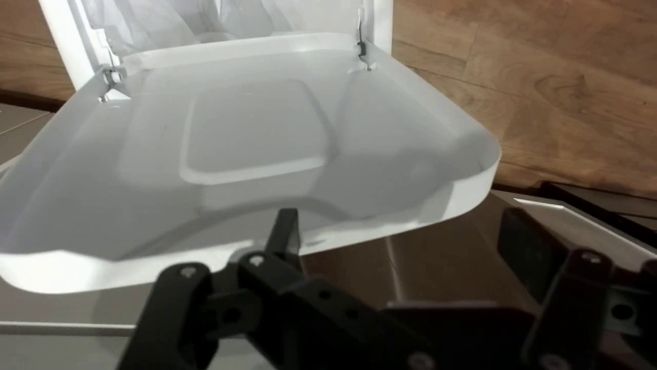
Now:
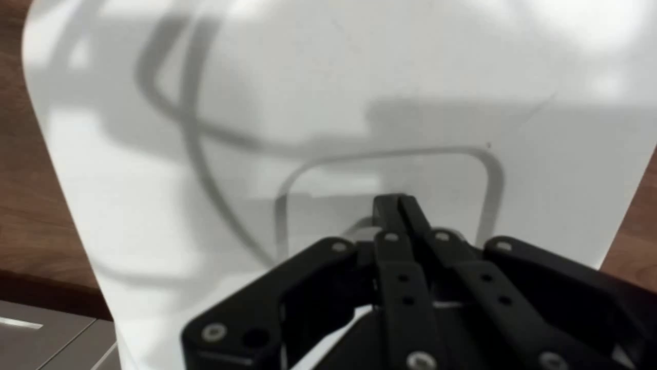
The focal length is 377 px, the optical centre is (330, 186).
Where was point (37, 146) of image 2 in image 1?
out of view
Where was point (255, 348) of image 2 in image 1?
on the gripper
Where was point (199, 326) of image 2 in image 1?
on the gripper
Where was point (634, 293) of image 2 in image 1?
on the gripper
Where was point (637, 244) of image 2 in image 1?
[536, 57]
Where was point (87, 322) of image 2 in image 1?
[36, 114]
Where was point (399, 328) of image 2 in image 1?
on the gripper
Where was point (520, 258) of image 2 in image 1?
on the gripper
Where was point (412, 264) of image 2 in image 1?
on the gripper
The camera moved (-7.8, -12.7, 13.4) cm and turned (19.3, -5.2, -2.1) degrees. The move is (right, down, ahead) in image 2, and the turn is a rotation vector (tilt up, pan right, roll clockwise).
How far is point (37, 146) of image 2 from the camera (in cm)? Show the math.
Match in image 1: out of view, so can't triangulate
Depth by eye ~ 74.2 cm
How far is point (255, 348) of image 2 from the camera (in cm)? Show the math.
Match in image 1: it moves with the camera, so can't triangulate
Depth by eye ~ 8.5 cm
